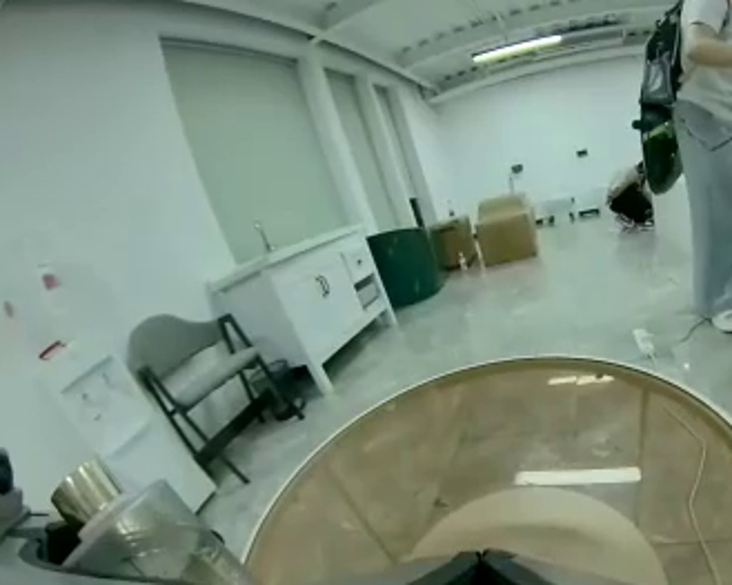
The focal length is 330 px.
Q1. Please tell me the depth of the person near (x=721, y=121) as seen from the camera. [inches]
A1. approximately 31 in

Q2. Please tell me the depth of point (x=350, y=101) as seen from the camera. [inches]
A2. approximately 157 in

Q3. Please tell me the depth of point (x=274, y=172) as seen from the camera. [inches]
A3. approximately 114 in

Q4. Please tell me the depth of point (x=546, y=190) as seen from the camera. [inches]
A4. approximately 188 in

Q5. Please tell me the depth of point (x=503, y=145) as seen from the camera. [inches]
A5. approximately 193 in

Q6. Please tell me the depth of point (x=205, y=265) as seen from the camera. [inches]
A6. approximately 82 in

